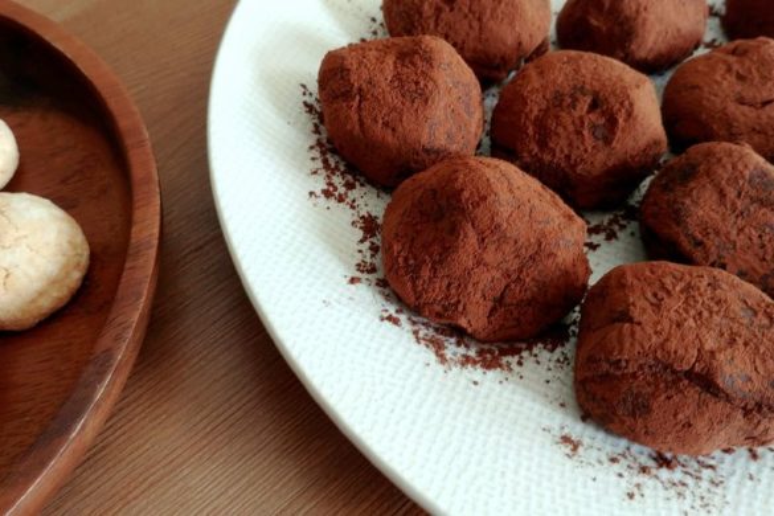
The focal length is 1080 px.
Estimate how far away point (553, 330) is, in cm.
16.4
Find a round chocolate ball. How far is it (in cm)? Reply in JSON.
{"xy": [483, 250], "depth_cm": 15.7}
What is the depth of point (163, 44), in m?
0.209
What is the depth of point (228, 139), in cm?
17.2
